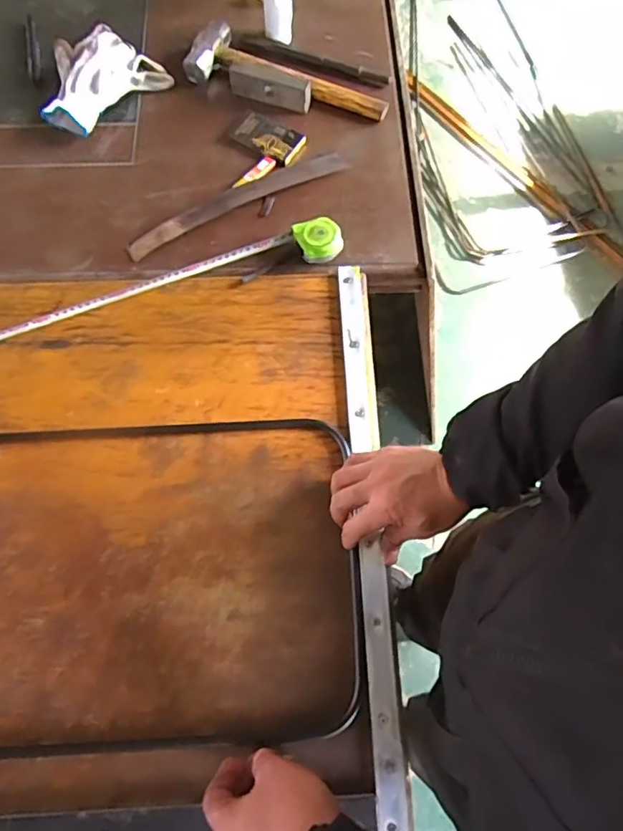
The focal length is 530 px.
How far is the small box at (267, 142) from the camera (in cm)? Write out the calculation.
Edges: (235, 121), (299, 153)
True size ≈ 10.5 cm
Size in pixels = sqrt((299 - 235)^2 + (153 - 121)^2) = 72 px
Distance from the camera = focal length * true size / size in pixels = 530 * 10.5 / 72 = 77.3 cm
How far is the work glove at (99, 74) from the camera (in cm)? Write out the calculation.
Edges: (42, 119), (148, 57)
True size ≈ 18.5 cm
Size in pixels = sqrt((148 - 42)^2 + (119 - 57)^2) = 123 px
Distance from the camera = focal length * true size / size in pixels = 530 * 18.5 / 123 = 79.7 cm
